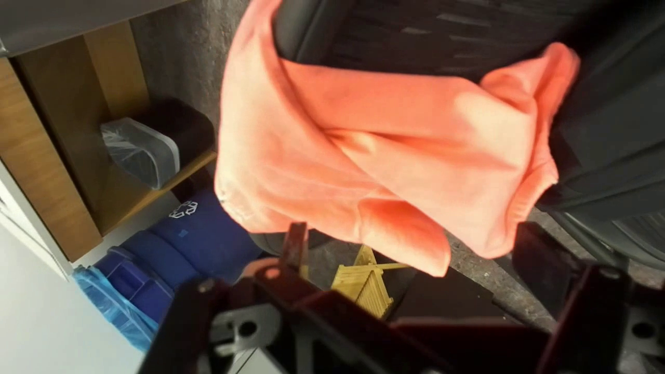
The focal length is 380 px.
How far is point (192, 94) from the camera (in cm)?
181.7
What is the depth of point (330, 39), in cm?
15.1
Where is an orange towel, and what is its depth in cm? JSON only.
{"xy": [384, 156], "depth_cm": 19.0}
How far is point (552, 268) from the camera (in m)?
0.130
